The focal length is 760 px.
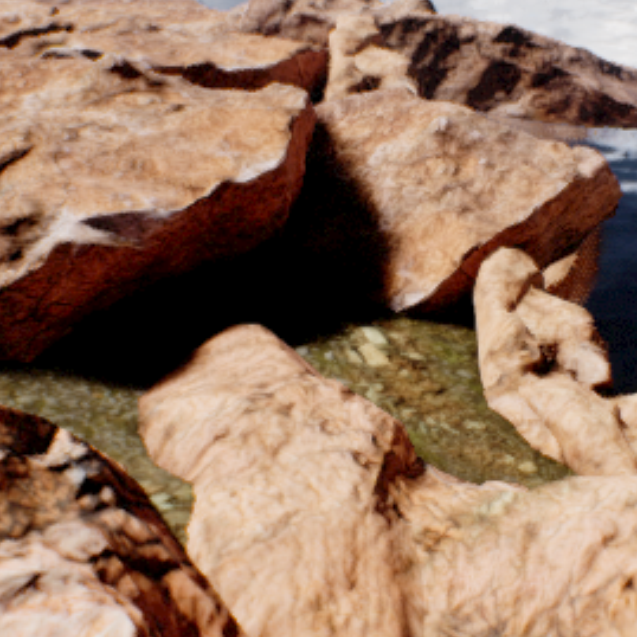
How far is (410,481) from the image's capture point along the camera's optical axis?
30600mm

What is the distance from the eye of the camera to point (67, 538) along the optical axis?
22197 mm

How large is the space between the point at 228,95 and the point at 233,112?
1556cm

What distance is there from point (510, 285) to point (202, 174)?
19932mm

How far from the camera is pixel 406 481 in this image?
99.7 ft

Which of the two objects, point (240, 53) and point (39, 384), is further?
point (240, 53)

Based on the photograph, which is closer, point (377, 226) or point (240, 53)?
point (377, 226)

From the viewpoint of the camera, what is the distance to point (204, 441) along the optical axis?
31314 millimetres

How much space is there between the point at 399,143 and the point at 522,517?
1715 inches

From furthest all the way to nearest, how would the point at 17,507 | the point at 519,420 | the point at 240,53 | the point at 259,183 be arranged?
the point at 240,53 > the point at 259,183 > the point at 519,420 > the point at 17,507

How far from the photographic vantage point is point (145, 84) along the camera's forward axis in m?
62.7

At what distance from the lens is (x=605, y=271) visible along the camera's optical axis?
57.0 meters

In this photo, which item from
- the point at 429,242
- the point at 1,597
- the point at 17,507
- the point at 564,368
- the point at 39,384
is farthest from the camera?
the point at 429,242

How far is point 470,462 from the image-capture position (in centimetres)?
3555

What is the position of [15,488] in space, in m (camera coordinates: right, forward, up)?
(-8.33, 22.83, -4.76)

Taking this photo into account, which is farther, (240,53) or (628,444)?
(240,53)

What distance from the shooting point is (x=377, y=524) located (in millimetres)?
27561

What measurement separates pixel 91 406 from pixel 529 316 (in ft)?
83.3

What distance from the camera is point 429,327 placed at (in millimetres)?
48321

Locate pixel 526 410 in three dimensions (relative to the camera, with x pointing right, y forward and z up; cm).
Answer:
(1133, 3966, -492)

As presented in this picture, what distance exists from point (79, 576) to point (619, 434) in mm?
26689

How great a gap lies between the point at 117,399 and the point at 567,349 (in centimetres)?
2507

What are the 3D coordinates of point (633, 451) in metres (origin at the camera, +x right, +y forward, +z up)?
(15.87, 36.43, -6.62)
